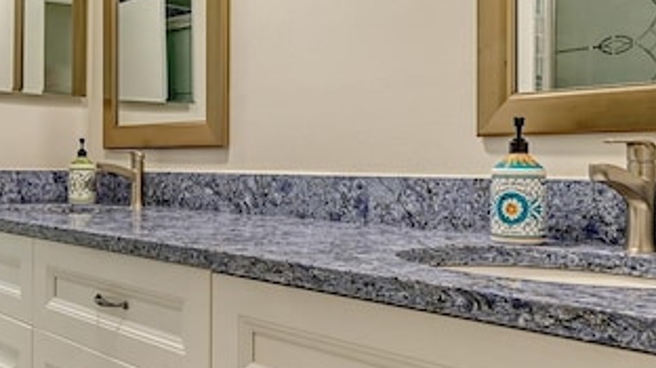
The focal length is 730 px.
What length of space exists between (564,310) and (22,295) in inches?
47.0

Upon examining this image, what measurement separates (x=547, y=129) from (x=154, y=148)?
1.19 m

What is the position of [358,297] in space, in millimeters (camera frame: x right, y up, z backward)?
(32, -130, -859)

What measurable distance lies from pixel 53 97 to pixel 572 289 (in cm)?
196

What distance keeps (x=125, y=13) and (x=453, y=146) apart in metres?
1.24

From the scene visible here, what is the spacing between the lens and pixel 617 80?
4.21 ft

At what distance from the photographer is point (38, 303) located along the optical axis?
4.74 ft

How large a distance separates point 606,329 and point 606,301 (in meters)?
0.04

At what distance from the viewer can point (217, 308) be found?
1042 millimetres

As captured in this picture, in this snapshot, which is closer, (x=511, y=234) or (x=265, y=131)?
(x=511, y=234)

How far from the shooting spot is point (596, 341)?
67 cm

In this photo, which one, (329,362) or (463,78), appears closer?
(329,362)

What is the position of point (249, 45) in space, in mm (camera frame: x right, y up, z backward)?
(-204, 356, -1869)

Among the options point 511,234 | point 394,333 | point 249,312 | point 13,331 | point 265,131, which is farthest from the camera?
point 265,131

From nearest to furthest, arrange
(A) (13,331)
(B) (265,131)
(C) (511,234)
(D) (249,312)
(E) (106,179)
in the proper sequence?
(D) (249,312) → (C) (511,234) → (A) (13,331) → (B) (265,131) → (E) (106,179)

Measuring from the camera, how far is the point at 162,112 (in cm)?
210

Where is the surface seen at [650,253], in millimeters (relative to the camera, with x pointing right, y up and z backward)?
(469, -102, -1167)

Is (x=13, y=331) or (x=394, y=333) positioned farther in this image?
(x=13, y=331)

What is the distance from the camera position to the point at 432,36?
1.50m

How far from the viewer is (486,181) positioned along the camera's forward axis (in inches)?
55.5

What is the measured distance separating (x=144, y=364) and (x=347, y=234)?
1.39 feet

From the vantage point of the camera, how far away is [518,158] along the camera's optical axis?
1279 mm

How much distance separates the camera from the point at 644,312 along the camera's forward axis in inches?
26.1
